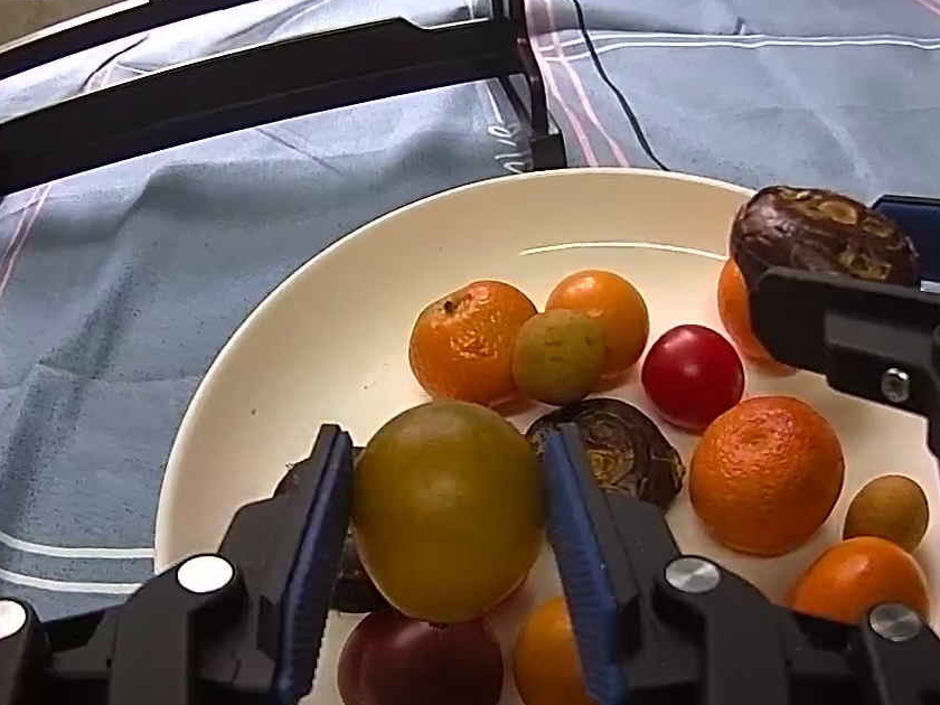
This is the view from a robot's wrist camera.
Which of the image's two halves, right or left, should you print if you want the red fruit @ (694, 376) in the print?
Right.

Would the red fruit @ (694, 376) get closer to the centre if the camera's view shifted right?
Yes.

